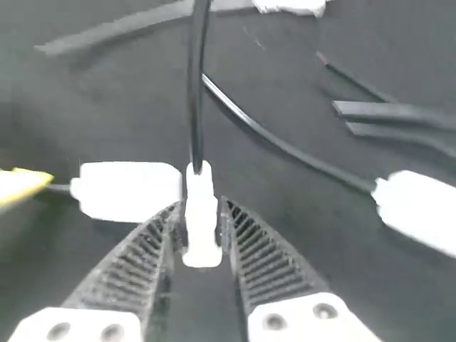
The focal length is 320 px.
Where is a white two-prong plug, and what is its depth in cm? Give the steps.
Location: (201, 239)
Edge pixels: (201, 167), (201, 267)
Span in the image = 267 − 167 = 100 px
True span ≈ 4.1 cm
Depth = focal length × true span ÷ span in the image = 320 × 4.1 ÷ 100 = 13.1 cm
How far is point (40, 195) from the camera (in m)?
0.191
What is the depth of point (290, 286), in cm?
8.7
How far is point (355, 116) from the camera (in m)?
0.195
